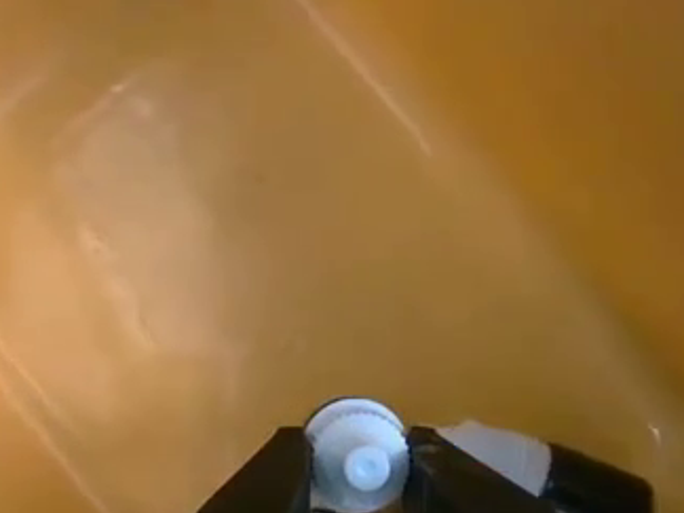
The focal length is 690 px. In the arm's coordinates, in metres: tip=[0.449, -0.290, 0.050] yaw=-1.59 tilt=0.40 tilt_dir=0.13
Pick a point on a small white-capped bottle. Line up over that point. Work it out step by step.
Small white-capped bottle: pixel (353, 457)
Going straight down, the gripper lands at: (362, 453)
Error right in the picture ≈ -0.002 m
Error up in the picture ≈ 0.000 m
Picture right, in the arm's axes = (cos(yaw), sin(yaw)) = (cos(-1.59), sin(-1.59)) = (-0.019, -1.000)
Picture up, in the arm's axes = (-sin(yaw), cos(yaw)) = (1.000, -0.019)
Move = error right × picture right + error up × picture up = -0.002 × (-0.019, -1.000) + 0.000 × (1.000, -0.019) = (0.000, 0.002) m
New position = tip + move = (0.449, -0.290) + (0.000, 0.002) = (0.449, -0.288) m
Distance to move = √(0.000² + 0.002²) = 0.002 m
Lined up before the move (within 0.02 m)? 0.002 < 0.02, so yes
